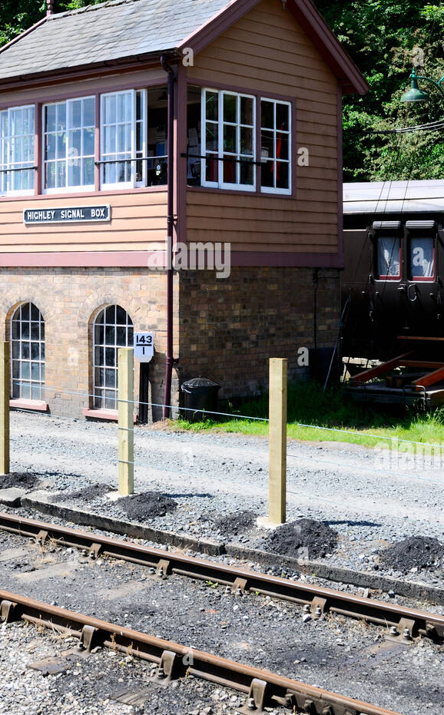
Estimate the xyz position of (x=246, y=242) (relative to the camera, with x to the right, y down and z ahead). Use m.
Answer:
(0.42, -1.94, 15.93)

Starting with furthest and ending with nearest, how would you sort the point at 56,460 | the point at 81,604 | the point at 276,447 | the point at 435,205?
the point at 435,205, the point at 56,460, the point at 276,447, the point at 81,604

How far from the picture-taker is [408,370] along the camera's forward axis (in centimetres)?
1953

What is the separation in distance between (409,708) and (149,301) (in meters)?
10.2

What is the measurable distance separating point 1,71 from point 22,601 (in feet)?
42.2

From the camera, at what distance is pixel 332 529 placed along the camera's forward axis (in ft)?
28.7

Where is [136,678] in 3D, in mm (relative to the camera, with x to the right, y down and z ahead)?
(-524, 1950, 5920)

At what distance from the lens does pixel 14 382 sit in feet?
57.7

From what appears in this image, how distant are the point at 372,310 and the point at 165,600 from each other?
13.9m

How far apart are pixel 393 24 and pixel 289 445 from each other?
21.3m

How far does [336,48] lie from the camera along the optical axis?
17315mm

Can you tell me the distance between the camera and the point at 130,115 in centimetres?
1530

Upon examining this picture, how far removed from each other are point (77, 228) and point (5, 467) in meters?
6.07

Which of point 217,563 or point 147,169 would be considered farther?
point 147,169

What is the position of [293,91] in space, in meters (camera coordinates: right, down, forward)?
(1.29, -4.79, 16.93)

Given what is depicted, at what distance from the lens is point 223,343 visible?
1555 cm

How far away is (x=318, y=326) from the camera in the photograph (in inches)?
704

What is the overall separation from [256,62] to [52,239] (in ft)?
15.4

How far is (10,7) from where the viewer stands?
30959mm

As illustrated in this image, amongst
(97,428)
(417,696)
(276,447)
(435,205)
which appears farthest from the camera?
(435,205)

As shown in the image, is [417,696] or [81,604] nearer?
[417,696]

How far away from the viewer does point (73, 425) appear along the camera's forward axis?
15630 millimetres

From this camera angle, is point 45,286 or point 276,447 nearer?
point 276,447
